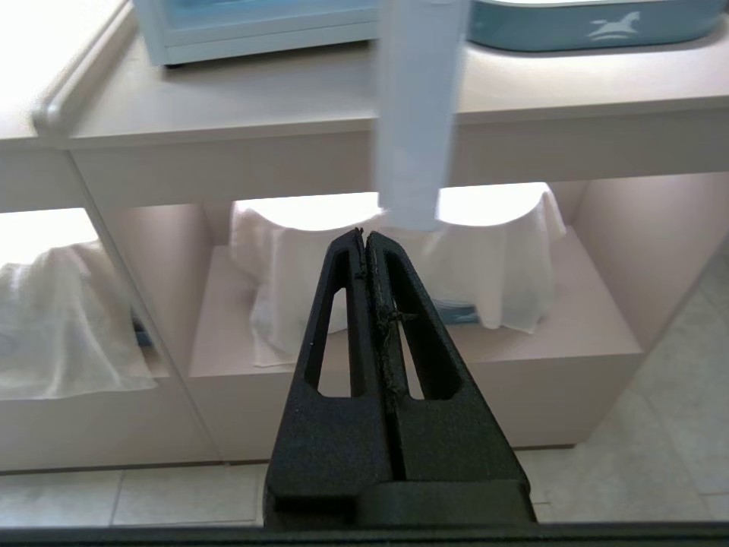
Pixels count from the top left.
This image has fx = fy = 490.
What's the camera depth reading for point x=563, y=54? 613 millimetres.
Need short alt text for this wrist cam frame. Black gripper facing cloth-draped cabinet shelves
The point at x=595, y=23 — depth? 599 millimetres.
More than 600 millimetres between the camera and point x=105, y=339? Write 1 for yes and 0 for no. 1
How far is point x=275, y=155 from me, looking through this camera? 538 millimetres.
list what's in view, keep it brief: black gripper, pale cabinet, white cloths, blue items, blurry white bar, tiled floor
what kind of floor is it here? light-coloured tiles
